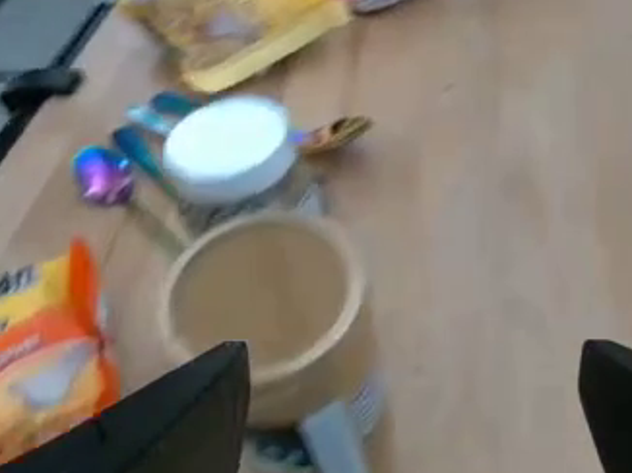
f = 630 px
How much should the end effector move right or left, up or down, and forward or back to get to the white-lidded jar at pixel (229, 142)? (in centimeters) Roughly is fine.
Left 5 centimetres; up 2 centimetres; forward 12 centimetres
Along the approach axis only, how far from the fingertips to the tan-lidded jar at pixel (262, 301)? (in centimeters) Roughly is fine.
8 centimetres
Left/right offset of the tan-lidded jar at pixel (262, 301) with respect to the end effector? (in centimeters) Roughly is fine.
Left 4 centimetres
